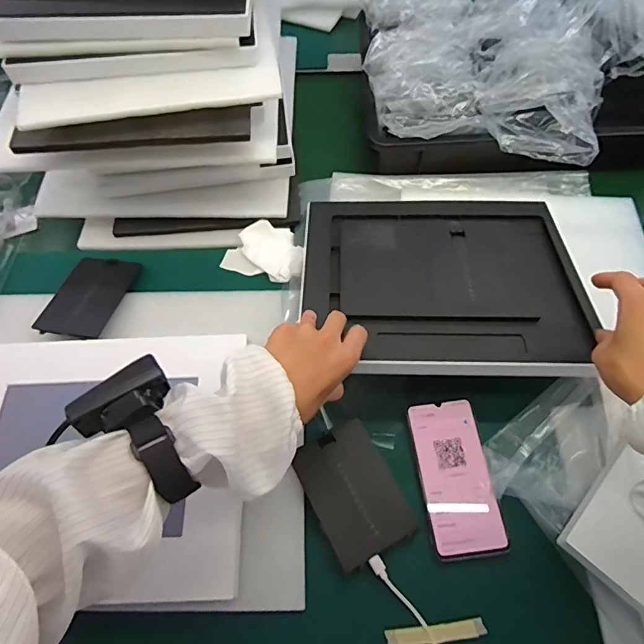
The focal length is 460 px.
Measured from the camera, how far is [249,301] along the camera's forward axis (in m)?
0.544

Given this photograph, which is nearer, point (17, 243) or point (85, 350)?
point (85, 350)

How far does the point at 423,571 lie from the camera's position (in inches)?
16.21

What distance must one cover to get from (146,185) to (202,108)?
17.0cm

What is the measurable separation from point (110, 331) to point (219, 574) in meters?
0.283

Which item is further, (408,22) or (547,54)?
(408,22)

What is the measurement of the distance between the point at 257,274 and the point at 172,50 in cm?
25.0

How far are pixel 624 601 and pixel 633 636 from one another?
0.025m

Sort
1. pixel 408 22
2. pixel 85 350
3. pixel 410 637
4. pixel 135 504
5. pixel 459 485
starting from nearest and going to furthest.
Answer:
pixel 135 504, pixel 410 637, pixel 459 485, pixel 85 350, pixel 408 22

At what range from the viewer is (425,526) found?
1.406 feet

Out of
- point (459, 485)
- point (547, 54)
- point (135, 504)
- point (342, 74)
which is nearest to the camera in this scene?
point (135, 504)

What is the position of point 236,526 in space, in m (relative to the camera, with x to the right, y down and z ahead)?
(-0.078, 0.188, 0.422)

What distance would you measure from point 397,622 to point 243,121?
0.503 m

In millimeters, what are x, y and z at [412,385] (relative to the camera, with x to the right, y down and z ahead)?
(96, 67, 486)

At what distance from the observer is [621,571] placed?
1.329ft

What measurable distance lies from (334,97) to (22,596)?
73.6cm

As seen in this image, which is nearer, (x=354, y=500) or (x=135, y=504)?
(x=135, y=504)

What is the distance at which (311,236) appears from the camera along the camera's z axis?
0.547 meters

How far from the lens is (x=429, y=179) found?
629 millimetres

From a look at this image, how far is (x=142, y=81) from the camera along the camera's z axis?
18.32 inches

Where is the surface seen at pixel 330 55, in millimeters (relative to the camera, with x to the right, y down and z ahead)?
(15, -454, 783)

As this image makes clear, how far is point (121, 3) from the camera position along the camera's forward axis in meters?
0.442

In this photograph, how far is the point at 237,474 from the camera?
0.304 meters
